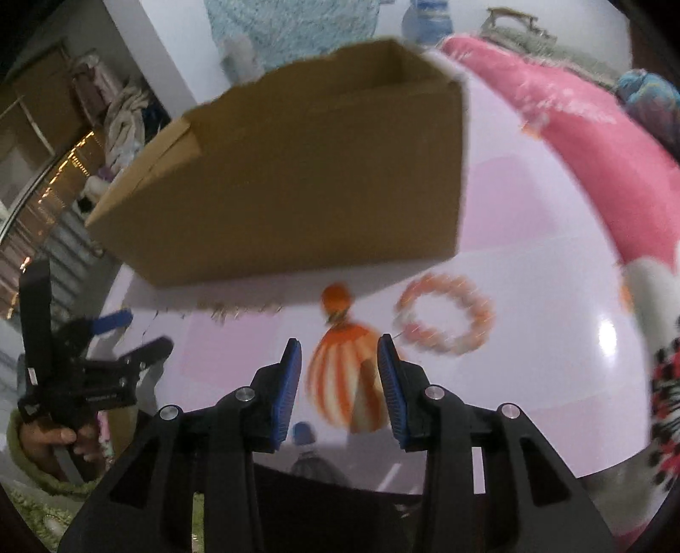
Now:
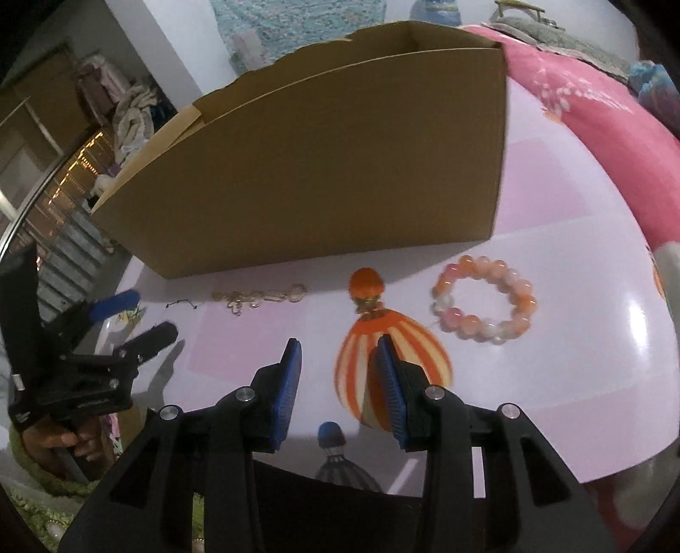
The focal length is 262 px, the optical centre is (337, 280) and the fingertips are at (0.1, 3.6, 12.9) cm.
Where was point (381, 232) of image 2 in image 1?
[350, 251]
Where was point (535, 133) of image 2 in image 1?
[510, 150]
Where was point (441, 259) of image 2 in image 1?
[406, 276]
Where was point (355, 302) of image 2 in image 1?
[325, 314]
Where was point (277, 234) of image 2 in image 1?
[256, 251]
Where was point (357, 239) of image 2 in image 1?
[329, 257]
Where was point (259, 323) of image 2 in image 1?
[240, 332]
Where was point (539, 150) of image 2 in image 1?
[512, 167]
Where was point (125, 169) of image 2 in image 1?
[118, 179]
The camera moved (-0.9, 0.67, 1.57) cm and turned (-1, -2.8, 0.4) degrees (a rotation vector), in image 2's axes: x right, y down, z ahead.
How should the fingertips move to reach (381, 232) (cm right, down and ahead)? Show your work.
Match in image 1: (350, 251)
Lens distortion: small
Without the rotation = (350, 251) rotated by (1, 2.8, -0.4) degrees = (363, 246)
Disparity in x = 363 - 381 = -18 px
Pixels from centre = 363 - 337 = 26 px
Depth = (focal length × move right - pixels from centre × move ahead) / disparity = (262 × (-0.9) - 26 × 1.57) / (-18) = (-235.8 - 40.82) / (-18) = -276.62 / (-18) = 15.4 cm
Right of the camera = (x - centre x) × depth / focal length = (381 - 337) × 15.4 / 262 = 2.6 cm
Down from the camera = (y - centre y) × depth / focal length = (232 - 280) × 15.4 / 262 = -2.8 cm
Offset = (right, down, depth) - fingertips = (2.6, -2.8, 15.4) - (0.1, 3.6, 12.9) = (2.5, -6.4, 2.5) cm
Between the fingers? no
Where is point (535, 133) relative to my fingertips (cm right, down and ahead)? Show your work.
Match in image 1: (510, 150)
Lens distortion: too large to triangulate
Estimated depth ≈ 15.7 cm
Right of the camera ≈ 18.0 cm
Down from the camera ≈ -13.3 cm
Offset = (right, down, depth) - fingertips = (18.0, -13.3, 15.7) - (0.1, 3.6, 12.9) = (17.9, -16.9, 2.8) cm
Between the fingers? no
